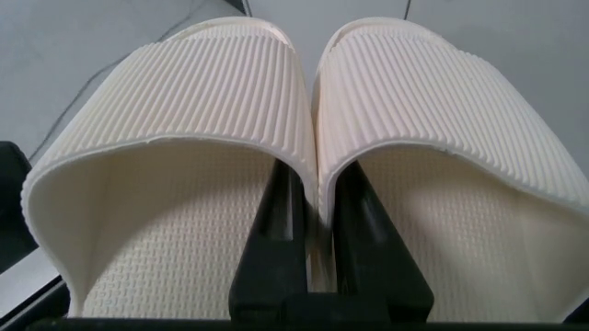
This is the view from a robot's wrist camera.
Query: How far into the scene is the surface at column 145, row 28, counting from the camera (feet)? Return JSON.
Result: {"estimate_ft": 4.1}
